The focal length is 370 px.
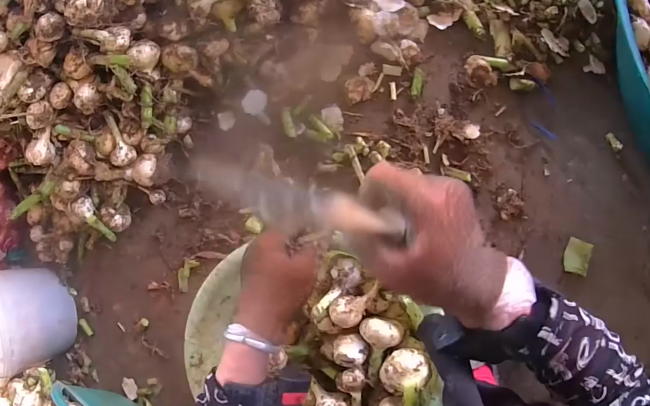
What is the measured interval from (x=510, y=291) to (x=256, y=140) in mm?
451

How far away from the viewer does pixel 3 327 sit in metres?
0.447

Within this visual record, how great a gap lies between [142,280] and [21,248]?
406 millimetres

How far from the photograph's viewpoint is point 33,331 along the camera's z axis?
526mm

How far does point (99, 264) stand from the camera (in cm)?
64.7

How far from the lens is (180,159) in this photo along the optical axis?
2.013ft

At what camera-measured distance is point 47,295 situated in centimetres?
59.0

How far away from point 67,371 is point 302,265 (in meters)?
0.735

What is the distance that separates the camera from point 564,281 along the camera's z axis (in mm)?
464

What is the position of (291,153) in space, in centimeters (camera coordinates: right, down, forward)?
(-5.0, -7.5, 56.5)

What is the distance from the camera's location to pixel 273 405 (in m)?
0.317

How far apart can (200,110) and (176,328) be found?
385 millimetres

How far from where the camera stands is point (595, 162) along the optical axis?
46.4 cm

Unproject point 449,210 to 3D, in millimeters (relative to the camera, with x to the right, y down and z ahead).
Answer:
(75, 3, 216)

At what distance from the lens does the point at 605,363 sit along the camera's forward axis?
217 mm

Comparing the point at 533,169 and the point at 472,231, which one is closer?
the point at 472,231

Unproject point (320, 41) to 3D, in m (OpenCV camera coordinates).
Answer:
(-0.003, -0.254, 0.546)

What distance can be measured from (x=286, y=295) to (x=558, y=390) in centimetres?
26.0

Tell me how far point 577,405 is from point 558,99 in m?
0.440
